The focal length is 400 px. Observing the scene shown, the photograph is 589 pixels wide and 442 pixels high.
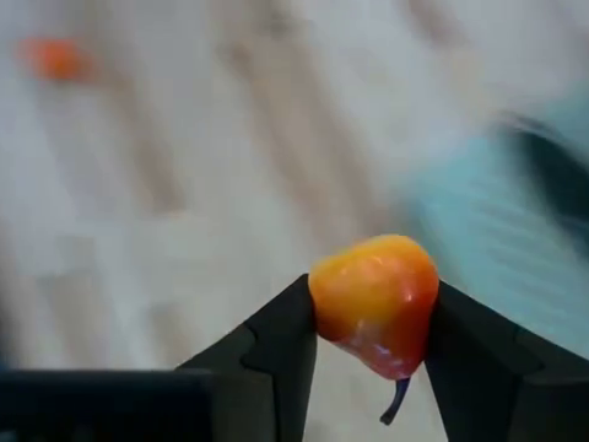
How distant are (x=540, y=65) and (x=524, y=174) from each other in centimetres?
9.9

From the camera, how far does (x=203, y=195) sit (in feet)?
1.307

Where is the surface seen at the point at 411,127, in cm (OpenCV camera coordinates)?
(10.7, -8.6, 35.6)

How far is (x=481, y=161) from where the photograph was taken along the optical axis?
339 millimetres

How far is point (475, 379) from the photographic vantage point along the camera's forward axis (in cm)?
6.9

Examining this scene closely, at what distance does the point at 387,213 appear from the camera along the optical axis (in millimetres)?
354

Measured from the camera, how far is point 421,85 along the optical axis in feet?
1.174

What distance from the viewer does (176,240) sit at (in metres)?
0.401

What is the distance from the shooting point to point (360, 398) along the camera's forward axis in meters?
0.345

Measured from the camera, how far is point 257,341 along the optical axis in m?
0.068

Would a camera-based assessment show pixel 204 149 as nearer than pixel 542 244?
No

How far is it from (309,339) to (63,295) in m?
0.414

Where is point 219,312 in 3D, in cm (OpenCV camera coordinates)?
(-7.0, 8.6, 38.3)

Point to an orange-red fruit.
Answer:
(374, 301)

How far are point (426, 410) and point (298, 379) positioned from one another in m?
0.307

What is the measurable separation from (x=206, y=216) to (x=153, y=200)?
0.192 feet

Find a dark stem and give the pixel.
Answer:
(396, 402)

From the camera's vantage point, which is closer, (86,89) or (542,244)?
(542,244)

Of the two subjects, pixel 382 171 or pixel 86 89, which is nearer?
pixel 382 171
